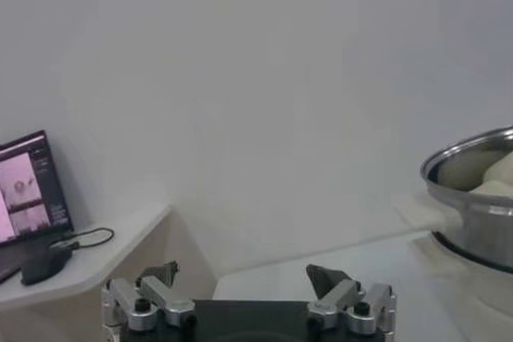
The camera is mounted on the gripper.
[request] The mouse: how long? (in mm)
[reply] 89
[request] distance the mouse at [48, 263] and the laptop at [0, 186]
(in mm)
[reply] 402
